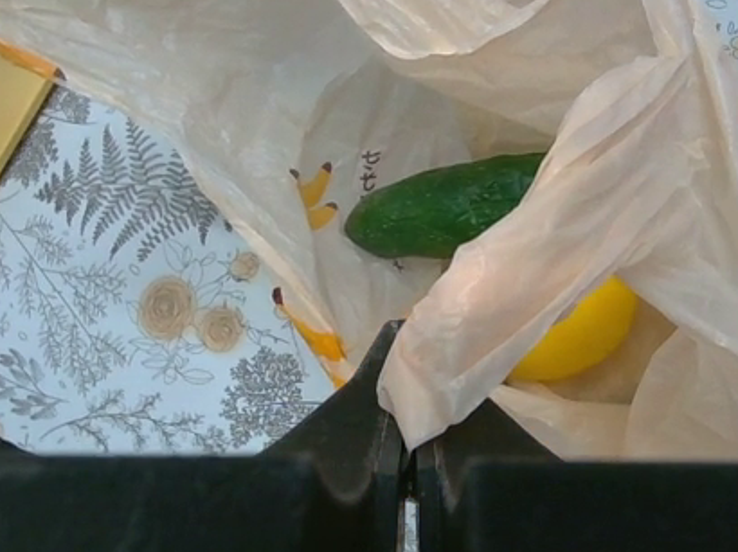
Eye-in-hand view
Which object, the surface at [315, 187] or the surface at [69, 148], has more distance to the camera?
the surface at [69, 148]

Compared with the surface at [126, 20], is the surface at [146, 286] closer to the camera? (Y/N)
N

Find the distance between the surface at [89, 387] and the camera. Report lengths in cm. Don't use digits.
forty-five centimetres

